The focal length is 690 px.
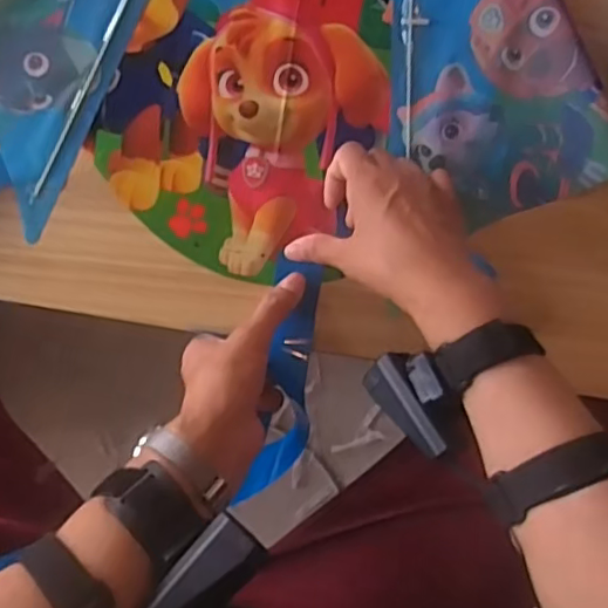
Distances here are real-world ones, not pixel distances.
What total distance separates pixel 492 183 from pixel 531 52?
0.10m

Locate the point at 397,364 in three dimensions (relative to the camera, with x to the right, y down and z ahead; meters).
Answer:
(0.057, 0.036, 0.417)

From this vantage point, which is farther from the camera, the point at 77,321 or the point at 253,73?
the point at 77,321

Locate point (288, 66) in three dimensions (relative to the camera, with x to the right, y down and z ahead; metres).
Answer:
(-0.011, -0.182, 0.524)

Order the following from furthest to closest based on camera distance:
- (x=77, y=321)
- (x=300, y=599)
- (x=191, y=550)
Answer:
(x=77, y=321)
(x=300, y=599)
(x=191, y=550)

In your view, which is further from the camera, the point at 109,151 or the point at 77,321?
the point at 77,321

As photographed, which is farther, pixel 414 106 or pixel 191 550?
pixel 414 106

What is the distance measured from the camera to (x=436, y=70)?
20.48 inches

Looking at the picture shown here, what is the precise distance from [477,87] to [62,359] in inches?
32.18

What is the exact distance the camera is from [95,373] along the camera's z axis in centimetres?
112.0

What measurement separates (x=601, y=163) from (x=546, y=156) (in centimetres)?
4.1

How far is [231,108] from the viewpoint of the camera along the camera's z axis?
1.719ft

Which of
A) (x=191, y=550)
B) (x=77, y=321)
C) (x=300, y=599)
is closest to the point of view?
(x=191, y=550)

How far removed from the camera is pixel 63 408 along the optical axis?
111.3 centimetres

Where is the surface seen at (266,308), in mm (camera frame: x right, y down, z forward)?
(-26, 3, 493)

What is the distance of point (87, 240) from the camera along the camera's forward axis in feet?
1.73

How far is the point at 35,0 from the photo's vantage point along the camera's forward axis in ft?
1.72

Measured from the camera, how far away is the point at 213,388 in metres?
0.45

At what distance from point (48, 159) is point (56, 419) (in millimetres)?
681

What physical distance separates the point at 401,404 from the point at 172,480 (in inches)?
5.60

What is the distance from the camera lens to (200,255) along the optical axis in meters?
0.53

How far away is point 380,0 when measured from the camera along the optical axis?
1.723 ft

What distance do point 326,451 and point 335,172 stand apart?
64.7 cm
